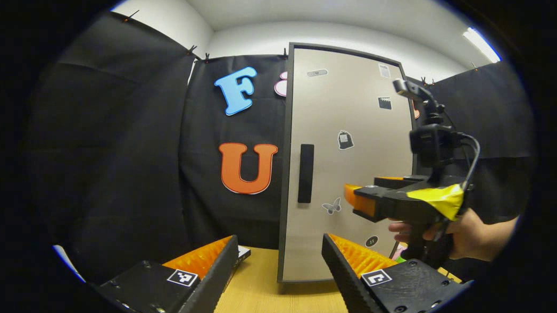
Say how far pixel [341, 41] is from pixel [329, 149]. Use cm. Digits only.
125.3
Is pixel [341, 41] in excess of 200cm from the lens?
No.
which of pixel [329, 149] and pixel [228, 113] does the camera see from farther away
pixel [228, 113]
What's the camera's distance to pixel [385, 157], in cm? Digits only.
36.7
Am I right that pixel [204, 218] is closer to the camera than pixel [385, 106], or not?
No.
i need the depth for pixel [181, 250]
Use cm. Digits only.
73.6
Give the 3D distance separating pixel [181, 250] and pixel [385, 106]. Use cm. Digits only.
121.9
